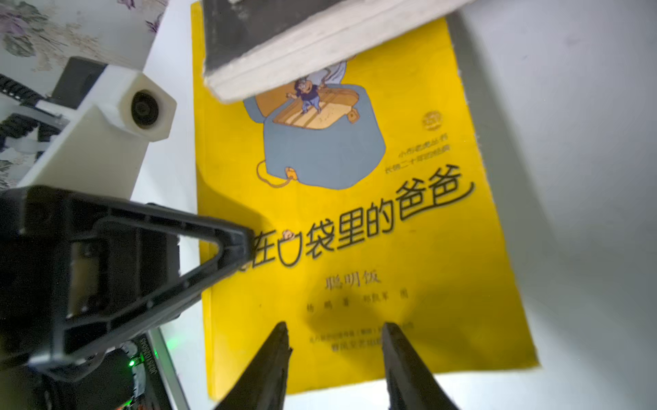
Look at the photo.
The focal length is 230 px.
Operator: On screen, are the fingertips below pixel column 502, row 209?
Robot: yes
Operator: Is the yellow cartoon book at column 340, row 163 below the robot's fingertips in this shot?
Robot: no
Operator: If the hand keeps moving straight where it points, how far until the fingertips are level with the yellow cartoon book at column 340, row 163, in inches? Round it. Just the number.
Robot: 2
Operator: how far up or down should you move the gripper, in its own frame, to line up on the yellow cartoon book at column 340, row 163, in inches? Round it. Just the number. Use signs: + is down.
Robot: -2
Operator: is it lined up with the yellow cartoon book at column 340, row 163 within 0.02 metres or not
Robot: no
